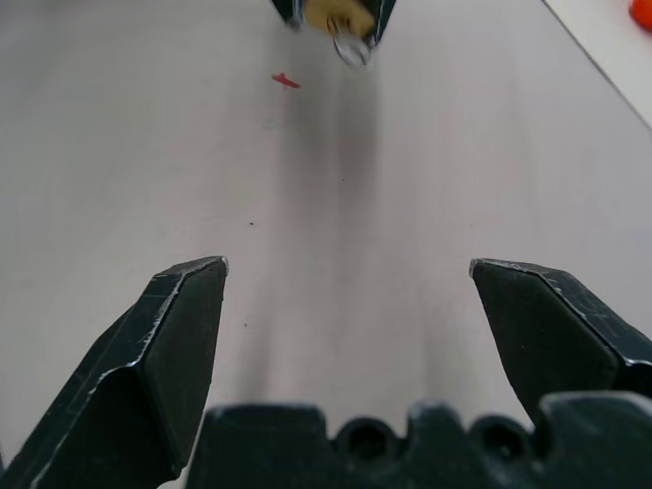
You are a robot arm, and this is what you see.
Pixel <222, 247> is at a depth of 17.4cm.
From where the picture was taken, pixel <525, 222> is about 20.7cm away.
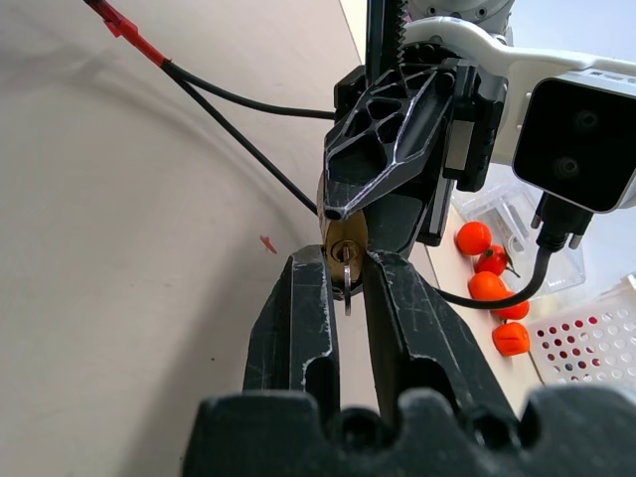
The thin silvery key at <347, 278> is at a depth of 9.8cm.
From where the picture was taken, pixel <173, 369> is about 17.3cm away.
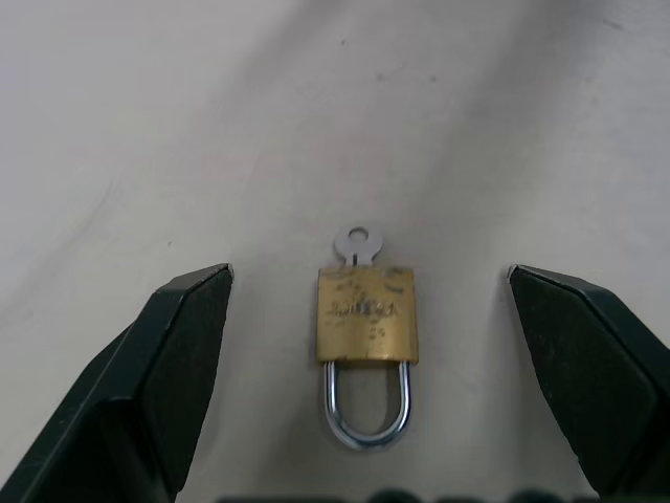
The golden-yellow padlock at <366, 315> is at a depth of 9.4cm.
From where the picture was taken, pixel <568, 199> is about 11.3cm away.
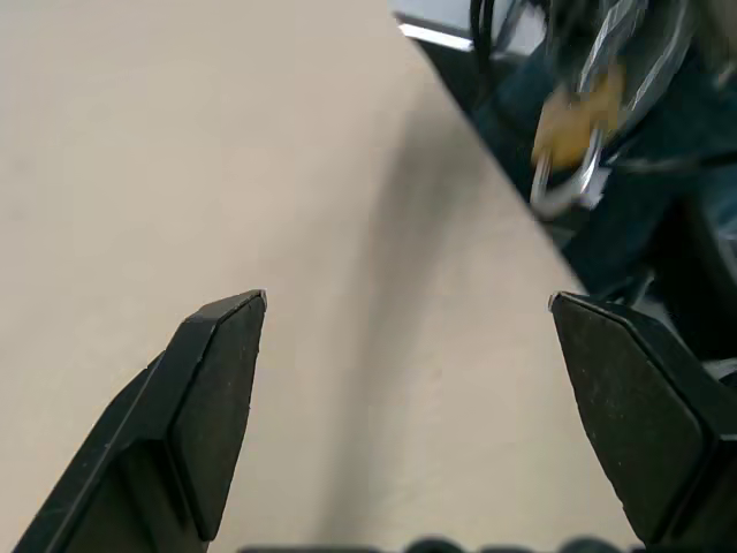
The blurred padlock at <570, 121> is at a depth of 12.6cm.
From where the picture was taken, pixel <352, 394> is about 18.7cm away.
